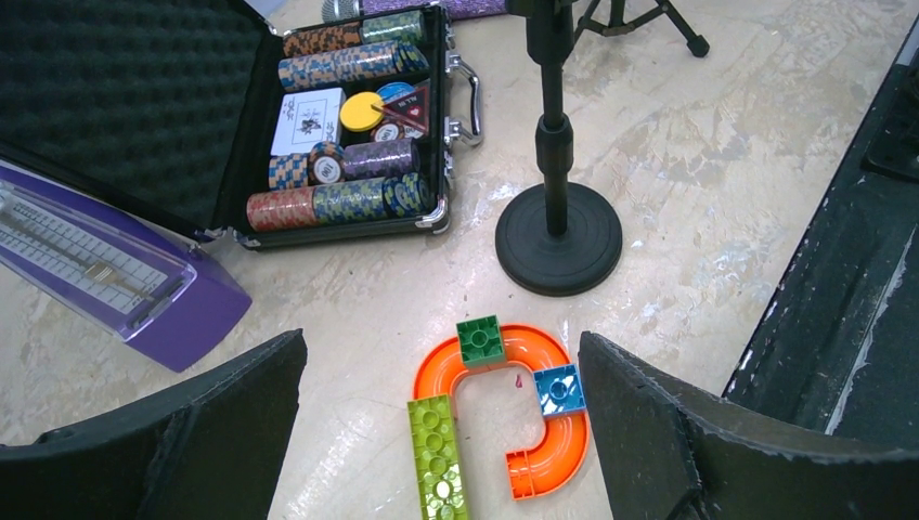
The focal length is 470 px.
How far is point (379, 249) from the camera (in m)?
0.445
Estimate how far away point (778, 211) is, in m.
0.390
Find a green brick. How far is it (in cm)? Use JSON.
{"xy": [441, 492], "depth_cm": 31.8}
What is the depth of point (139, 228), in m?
0.381
